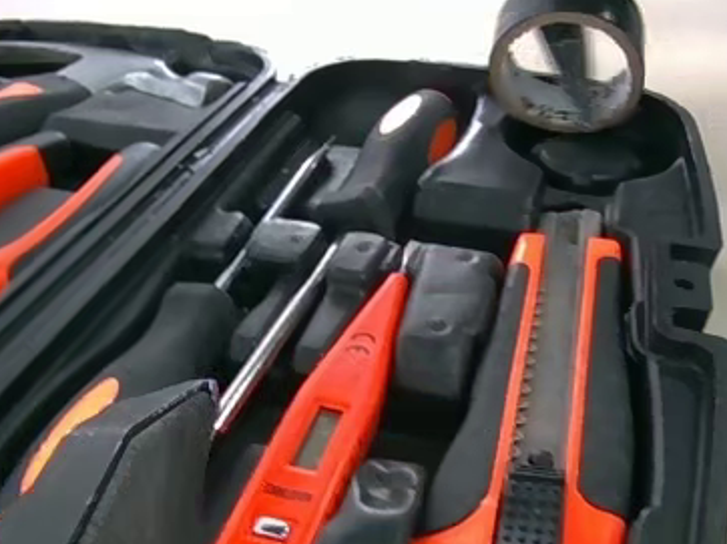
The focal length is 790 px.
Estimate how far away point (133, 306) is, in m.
0.19
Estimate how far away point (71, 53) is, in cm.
30.8
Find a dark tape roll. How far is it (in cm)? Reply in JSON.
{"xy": [561, 5], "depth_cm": 22.9}
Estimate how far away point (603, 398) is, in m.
0.16
